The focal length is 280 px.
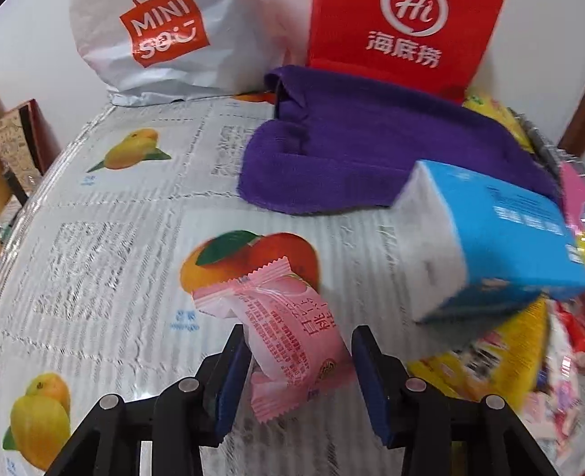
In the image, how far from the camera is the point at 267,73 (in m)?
0.283

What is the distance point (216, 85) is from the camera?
284 mm

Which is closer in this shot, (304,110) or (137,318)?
(137,318)

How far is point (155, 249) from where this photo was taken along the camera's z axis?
0.508ft

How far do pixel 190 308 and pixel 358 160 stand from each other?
176 mm

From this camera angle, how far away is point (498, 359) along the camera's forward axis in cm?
9.1

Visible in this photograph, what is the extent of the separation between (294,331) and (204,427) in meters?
0.048

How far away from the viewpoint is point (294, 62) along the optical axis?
0.378 meters

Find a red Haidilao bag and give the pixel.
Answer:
(405,16)

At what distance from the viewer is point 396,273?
0.159 m

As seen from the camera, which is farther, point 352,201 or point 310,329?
point 352,201

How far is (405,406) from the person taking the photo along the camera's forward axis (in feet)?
0.209

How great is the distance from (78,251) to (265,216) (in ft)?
0.440

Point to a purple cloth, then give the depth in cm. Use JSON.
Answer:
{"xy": [373, 147], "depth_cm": 24.5}

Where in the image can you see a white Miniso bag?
[162,30]

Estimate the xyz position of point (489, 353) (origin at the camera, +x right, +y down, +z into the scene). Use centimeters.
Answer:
(9.3, 5.2, 9.7)

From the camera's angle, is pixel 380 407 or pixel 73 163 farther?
pixel 73 163

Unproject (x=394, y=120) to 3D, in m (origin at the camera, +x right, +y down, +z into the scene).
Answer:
(0.120, -0.143, 0.294)

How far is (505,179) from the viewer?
0.254 meters

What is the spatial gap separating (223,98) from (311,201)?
21.1 centimetres

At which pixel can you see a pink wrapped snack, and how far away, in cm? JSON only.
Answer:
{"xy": [288, 332], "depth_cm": 9.5}
